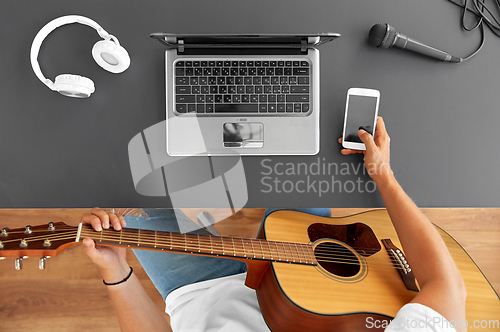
[request] how wide the headphone headband is? A rough figure will do. Reply in plain English.
[reply] About 15 cm, judging by the image.
[request] how big is the microphone lengthwise
A rough figure will do. Reply in plain English.
[reply] That's around 20 cm.
[request] Along its longest axis, how long is the laptop keyboard? A rough figure will do. Reply in plain English.
[reply] Around 28 cm long.
[request] How big is the silver laptop lid along its longest side? A rough figure will do. Reply in plain English.
[reply] Around 38 cm long.
[request] If I'm looking through this camera, how far away is the white headphones? A rough figure will do. Reply in plain English.
[reply] I'd say 61 cm.
